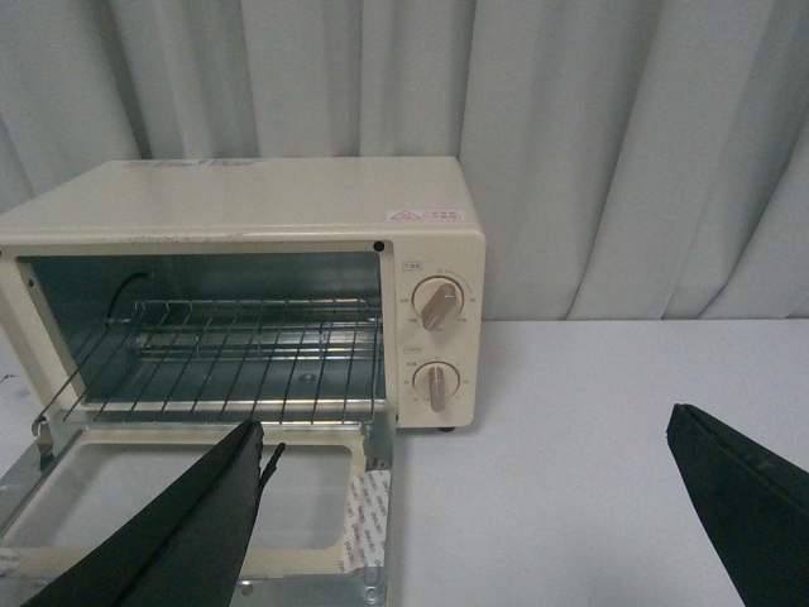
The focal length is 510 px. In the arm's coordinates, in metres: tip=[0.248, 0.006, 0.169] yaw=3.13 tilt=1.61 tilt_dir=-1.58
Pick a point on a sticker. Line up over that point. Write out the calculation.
Sticker: at (363, 530)
Spot straight below the gripper: below the image
Gap right in the image ≈ -0.039 m
Gap up in the image ≈ 0.151 m
Image right, in the arm's axes = (cos(yaw), sin(yaw)) = (cos(3.13), sin(3.13)) = (-1.000, 0.012)
Image up, in the arm's axes = (-sin(yaw), cos(yaw)) = (-0.012, -1.000)
Move = gap right · image right + gap up · image up = -0.039 · (-1.000, 0.012) + 0.151 · (-0.012, -1.000) = (0.037, -0.151) m
Target = tip + move = (0.248, 0.006) + (0.037, -0.151) = (0.285, -0.145) m
Length of the move = √(0.037² + (-0.151)²) = 0.155 m
Lined up before the move (within 0.02 m)? 0.155 ≥ 0.02, so no
